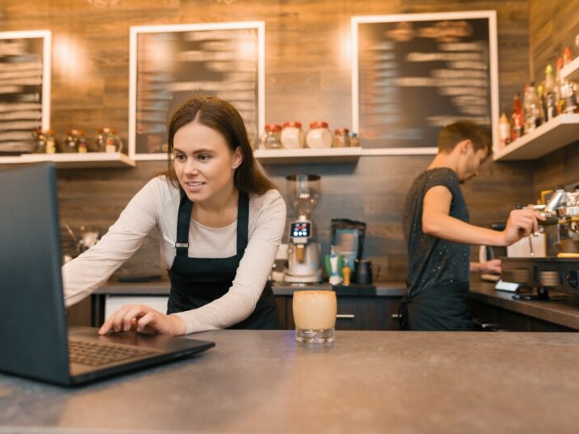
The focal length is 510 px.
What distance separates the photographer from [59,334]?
0.57 m

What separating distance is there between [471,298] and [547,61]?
137 cm

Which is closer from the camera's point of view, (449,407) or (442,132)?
(449,407)

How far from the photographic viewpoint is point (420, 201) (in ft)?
6.79

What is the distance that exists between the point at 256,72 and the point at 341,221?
1023 mm

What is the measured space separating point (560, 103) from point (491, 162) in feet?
2.55

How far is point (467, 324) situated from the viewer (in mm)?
2074

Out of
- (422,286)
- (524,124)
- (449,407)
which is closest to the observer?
(449,407)

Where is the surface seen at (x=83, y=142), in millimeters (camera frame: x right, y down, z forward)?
(-1215, -437, 2970)

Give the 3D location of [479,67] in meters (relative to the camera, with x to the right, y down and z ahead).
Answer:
(1.08, -0.85, 2.93)

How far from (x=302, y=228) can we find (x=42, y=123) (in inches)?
70.1

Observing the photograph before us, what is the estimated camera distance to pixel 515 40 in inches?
117

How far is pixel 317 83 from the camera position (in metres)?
3.04

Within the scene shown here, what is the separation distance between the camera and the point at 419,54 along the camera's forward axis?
2942 mm

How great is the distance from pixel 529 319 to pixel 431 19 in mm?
1893

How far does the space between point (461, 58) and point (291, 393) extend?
2761 millimetres

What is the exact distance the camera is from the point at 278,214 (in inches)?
57.2

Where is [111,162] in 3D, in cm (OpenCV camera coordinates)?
(-103, -32, 293)

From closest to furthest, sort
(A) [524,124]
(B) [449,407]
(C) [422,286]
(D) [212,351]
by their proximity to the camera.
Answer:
1. (B) [449,407]
2. (D) [212,351]
3. (C) [422,286]
4. (A) [524,124]

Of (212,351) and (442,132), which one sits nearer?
(212,351)

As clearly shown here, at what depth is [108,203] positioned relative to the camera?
3.11m

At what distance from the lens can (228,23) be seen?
3.04 metres

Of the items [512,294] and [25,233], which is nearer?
[25,233]
